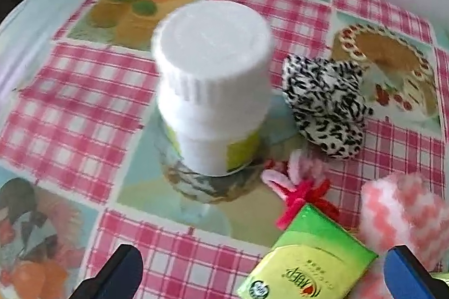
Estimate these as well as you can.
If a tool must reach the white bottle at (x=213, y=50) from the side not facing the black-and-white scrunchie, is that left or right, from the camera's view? Left.
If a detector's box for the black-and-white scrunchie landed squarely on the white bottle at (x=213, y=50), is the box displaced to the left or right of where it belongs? Left.
